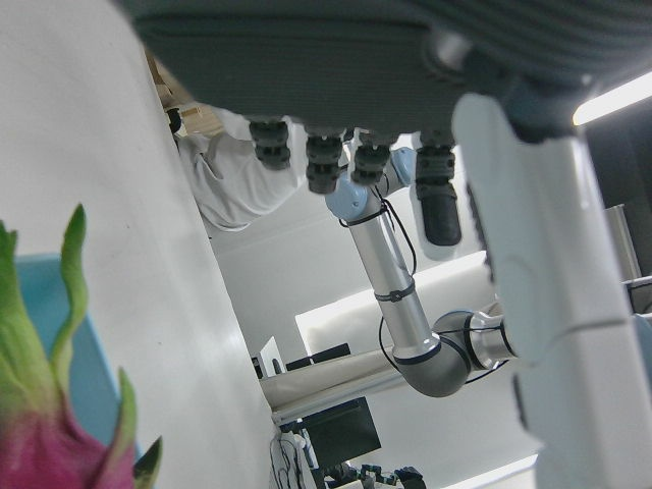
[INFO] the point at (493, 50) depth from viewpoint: 0.07 metres
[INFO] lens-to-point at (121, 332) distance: 0.58 metres
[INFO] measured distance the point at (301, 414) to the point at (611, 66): 1.36 metres
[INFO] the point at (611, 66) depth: 0.07 metres
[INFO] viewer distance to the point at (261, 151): 0.21 metres
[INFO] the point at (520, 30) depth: 0.06 metres
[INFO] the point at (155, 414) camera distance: 0.59 metres
